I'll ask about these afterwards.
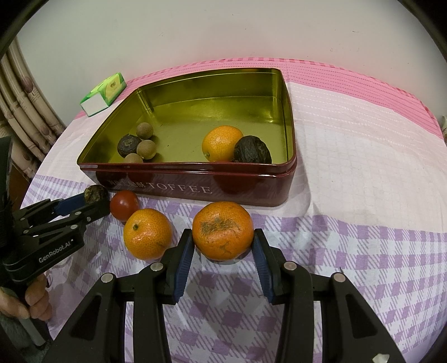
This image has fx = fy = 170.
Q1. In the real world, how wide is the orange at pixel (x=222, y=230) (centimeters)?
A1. 4.0cm

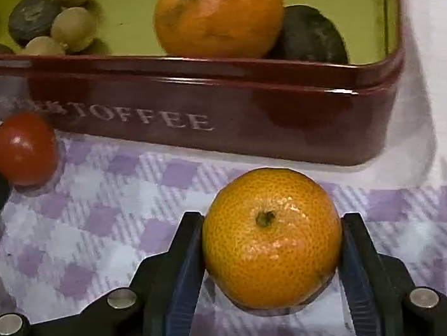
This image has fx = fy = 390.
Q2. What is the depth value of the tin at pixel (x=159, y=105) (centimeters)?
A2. 13.0cm

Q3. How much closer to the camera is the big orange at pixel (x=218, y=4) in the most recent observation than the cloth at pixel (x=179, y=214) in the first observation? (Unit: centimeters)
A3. 4.4cm

